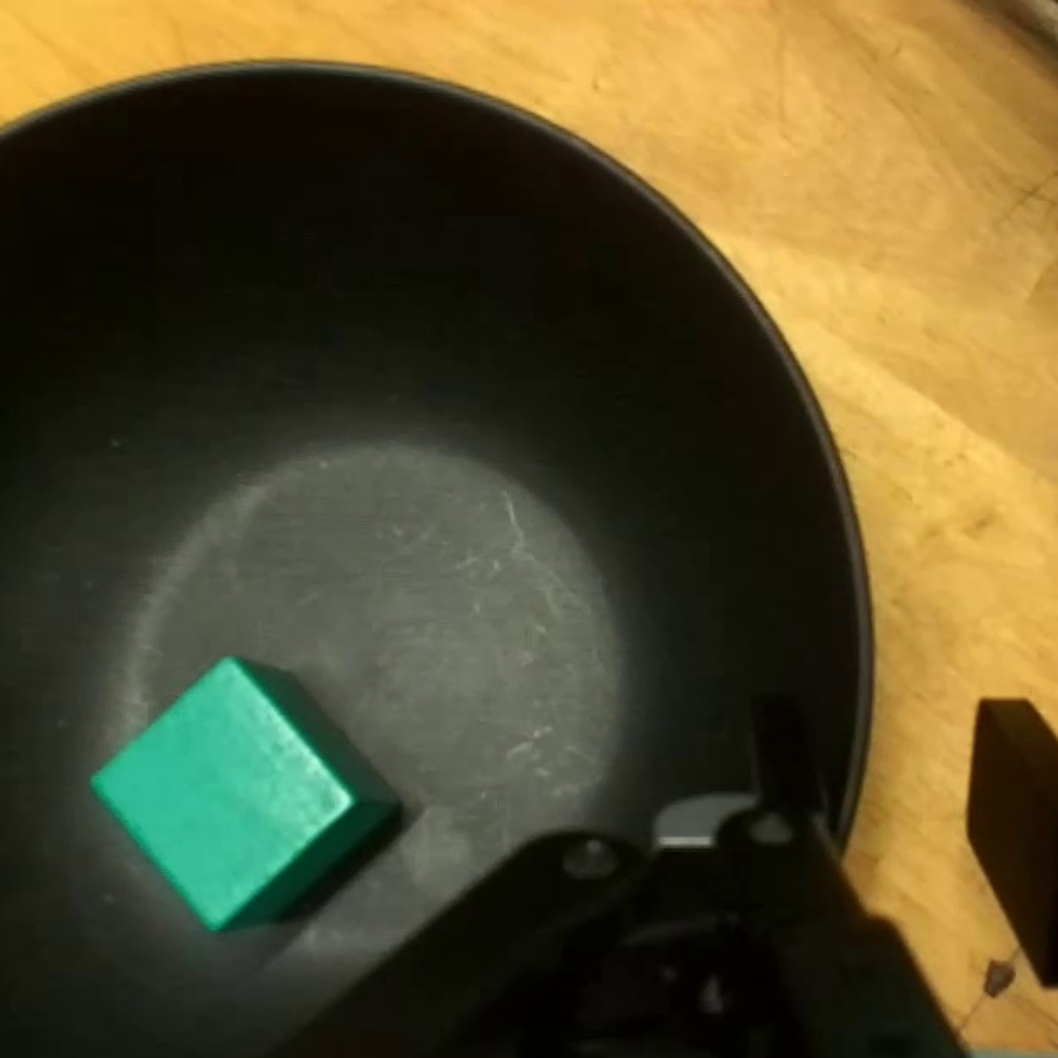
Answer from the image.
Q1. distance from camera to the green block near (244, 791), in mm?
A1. 210

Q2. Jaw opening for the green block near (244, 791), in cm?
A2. 3.6

